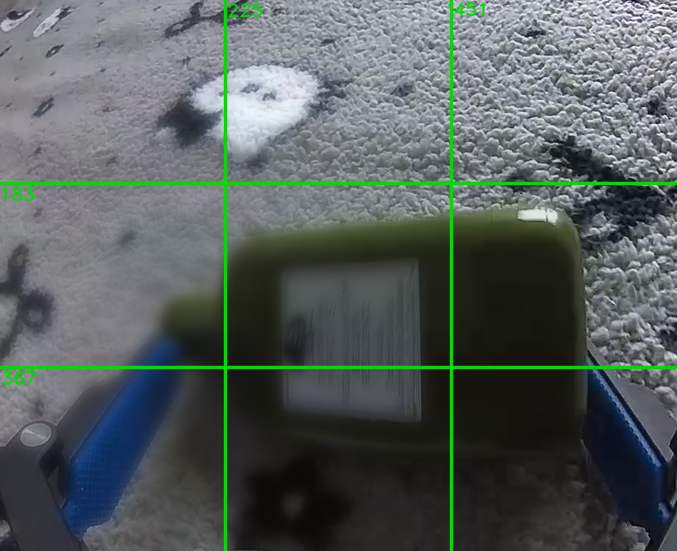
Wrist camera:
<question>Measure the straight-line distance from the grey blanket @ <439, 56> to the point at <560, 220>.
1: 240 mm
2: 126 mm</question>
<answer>2</answer>
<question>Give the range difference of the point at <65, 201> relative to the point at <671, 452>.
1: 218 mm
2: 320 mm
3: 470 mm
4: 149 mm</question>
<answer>4</answer>
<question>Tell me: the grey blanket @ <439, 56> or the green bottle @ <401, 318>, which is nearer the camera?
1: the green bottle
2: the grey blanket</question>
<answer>1</answer>
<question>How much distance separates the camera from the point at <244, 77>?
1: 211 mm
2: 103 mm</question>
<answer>1</answer>
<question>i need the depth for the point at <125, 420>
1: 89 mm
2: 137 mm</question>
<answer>1</answer>
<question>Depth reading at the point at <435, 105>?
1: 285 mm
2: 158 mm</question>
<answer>2</answer>
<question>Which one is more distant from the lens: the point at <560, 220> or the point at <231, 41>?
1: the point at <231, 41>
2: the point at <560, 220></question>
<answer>1</answer>
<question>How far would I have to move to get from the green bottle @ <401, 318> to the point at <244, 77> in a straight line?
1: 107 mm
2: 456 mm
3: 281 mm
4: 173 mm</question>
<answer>4</answer>
